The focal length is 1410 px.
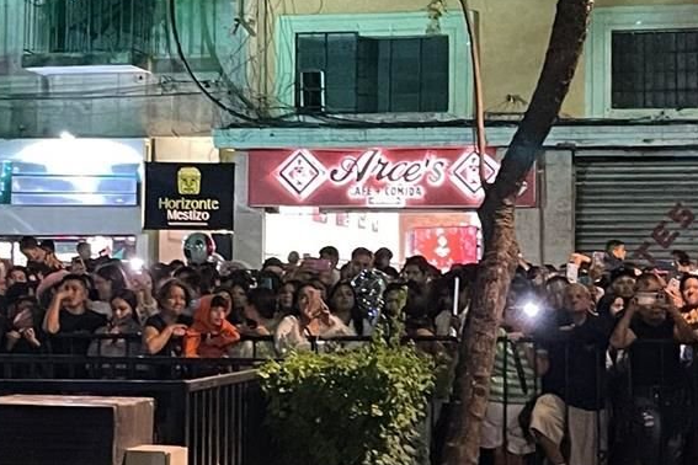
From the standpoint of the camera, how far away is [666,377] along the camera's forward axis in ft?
32.0

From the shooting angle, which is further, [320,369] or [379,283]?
[379,283]

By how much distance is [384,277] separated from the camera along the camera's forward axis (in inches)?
509

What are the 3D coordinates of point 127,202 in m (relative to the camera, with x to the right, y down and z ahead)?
(-2.98, -0.41, 18.84)

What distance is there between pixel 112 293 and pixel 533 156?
4.44 meters

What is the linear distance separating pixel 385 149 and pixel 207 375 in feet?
31.3

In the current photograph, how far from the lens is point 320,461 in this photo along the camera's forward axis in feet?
27.7

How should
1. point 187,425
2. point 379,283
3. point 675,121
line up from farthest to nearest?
point 675,121, point 379,283, point 187,425

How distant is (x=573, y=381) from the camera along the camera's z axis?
978cm

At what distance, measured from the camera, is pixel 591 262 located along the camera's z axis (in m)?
14.6

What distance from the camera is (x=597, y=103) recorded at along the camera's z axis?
18.1 metres

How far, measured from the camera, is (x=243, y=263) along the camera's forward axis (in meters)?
18.5

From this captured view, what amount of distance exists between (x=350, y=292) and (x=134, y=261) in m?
6.83

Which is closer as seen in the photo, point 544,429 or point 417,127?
point 544,429

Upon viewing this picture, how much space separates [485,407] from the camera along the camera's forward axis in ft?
30.5

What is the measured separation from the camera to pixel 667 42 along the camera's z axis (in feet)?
59.8

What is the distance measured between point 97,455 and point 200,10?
12.9m

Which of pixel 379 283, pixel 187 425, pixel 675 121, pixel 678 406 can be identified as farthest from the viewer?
pixel 675 121

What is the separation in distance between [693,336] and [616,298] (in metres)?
0.81

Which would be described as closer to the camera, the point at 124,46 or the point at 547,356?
the point at 547,356

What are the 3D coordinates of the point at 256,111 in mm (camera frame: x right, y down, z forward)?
(-1226, -1611, 18683)

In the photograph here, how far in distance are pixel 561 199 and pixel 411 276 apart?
568 cm

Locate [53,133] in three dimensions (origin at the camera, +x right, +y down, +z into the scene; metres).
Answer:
(-4.05, -1.36, 19.14)
